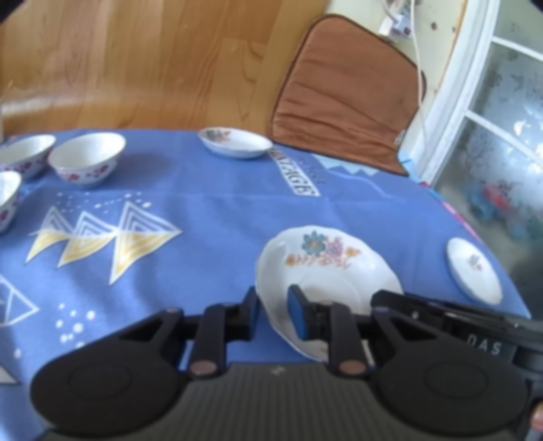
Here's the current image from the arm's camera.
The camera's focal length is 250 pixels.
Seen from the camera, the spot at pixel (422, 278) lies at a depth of 249 mm.
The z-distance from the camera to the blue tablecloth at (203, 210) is 232 mm.
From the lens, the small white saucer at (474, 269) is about 277 mm away.
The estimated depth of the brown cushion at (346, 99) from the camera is 492 mm.
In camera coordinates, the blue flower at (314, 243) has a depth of 195 mm.
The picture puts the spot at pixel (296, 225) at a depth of 253 mm.
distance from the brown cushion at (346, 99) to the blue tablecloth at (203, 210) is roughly 440 mm
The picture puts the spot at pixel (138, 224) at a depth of 193 mm.
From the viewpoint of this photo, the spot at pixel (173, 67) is 374 mm away.
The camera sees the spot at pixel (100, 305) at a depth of 128 mm.
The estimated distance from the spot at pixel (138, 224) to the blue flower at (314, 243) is 149 mm.
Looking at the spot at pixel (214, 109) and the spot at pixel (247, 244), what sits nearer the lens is the spot at pixel (247, 244).
